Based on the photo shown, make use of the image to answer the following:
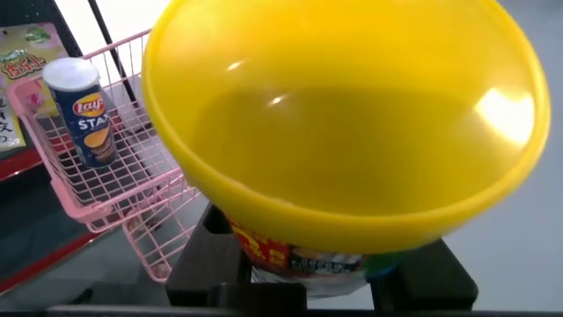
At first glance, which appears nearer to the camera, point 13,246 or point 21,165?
point 21,165

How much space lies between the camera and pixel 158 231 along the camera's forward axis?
99.5 centimetres

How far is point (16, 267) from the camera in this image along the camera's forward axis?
2.733 ft

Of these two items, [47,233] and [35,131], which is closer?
[35,131]

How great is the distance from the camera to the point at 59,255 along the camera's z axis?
89.7 centimetres

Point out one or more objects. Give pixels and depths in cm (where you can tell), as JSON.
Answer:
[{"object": "yellow-lidded can", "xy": [342, 114]}, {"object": "blue can", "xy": [88, 114], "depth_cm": 44.0}]

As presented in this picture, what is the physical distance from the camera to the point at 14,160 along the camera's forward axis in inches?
24.69

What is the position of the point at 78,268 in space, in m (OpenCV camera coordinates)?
(-0.666, 0.350, 0.920)

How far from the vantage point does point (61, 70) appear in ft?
1.32

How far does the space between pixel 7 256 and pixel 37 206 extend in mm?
154

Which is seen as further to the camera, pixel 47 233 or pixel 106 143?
pixel 47 233

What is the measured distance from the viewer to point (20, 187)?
33.67 inches

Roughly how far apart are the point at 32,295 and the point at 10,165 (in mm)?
496

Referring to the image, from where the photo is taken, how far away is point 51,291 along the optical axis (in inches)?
34.65

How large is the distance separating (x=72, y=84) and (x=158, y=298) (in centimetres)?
78.3

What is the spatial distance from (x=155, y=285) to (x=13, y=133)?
0.60 meters

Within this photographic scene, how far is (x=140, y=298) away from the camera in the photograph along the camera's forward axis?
92.2cm

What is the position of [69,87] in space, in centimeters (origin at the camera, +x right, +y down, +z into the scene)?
(-29.6, -10.0, 39.1)
